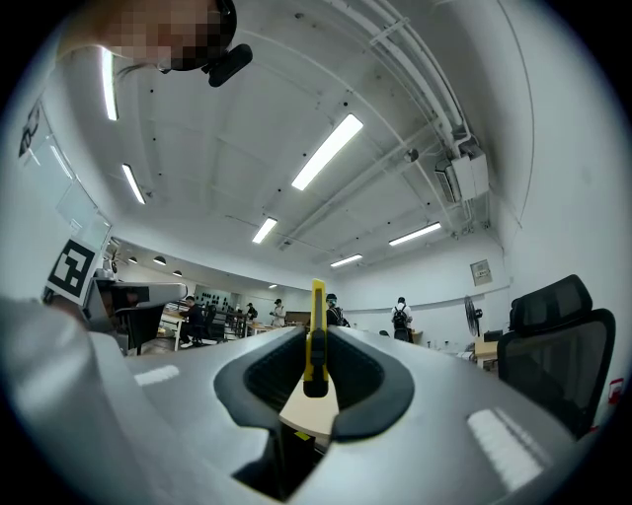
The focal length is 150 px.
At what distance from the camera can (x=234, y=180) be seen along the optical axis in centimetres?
297.2

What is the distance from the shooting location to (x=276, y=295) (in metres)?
6.94

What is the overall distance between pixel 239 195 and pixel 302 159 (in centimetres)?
194.0

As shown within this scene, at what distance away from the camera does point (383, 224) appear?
3.77 m

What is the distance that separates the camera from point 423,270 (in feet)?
12.70

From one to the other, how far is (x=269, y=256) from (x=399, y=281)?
14.743ft

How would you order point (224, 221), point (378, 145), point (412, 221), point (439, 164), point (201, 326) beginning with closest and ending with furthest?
point (439, 164) → point (378, 145) → point (201, 326) → point (412, 221) → point (224, 221)

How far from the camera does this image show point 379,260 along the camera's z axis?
523.5cm

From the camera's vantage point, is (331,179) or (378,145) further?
(331,179)

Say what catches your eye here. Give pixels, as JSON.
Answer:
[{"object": "knife", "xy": [316, 317]}]

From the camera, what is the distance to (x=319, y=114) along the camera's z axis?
1746mm

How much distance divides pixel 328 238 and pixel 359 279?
7.681 ft

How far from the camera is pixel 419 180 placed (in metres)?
2.43

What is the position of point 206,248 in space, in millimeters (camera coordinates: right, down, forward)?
(-3301, -125, 3933)

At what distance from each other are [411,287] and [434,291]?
70.1 centimetres

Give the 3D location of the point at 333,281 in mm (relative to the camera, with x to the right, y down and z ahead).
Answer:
(783, 1332, 6620)

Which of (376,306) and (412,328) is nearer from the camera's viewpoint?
(412,328)

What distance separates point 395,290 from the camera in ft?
14.67
